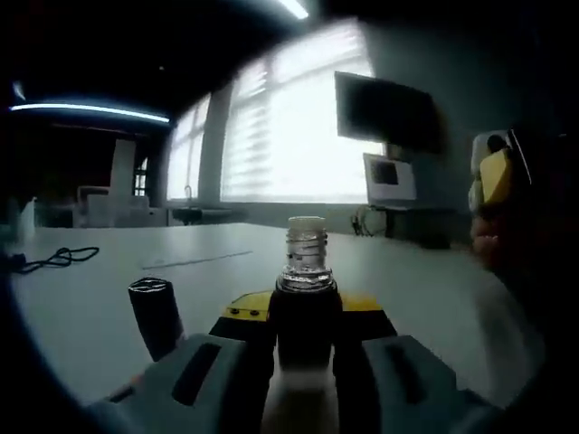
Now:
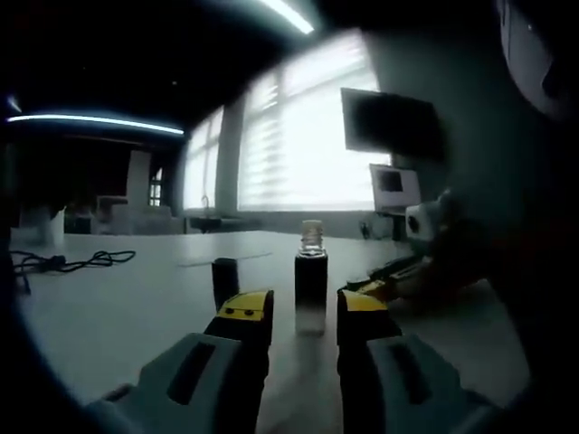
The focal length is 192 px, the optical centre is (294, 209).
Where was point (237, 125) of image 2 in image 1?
[223, 112]
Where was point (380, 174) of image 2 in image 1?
[374, 164]
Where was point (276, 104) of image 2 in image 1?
[264, 90]
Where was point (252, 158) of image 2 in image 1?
[238, 147]
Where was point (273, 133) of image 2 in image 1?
[261, 120]
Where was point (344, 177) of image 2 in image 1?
[333, 167]
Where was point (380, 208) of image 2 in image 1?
[373, 201]
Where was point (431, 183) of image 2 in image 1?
[427, 177]
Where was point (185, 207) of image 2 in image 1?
[169, 197]
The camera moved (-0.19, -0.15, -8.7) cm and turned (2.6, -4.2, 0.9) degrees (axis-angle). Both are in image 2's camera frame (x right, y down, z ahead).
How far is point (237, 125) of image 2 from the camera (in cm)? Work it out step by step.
Match in image 1: (223, 112)
Lens distortion: too large to triangulate
Depth: about 243.6 cm
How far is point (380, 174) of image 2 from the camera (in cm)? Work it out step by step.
Match in image 1: (374, 164)
Lens distortion: too large to triangulate
Depth: about 91.4 cm
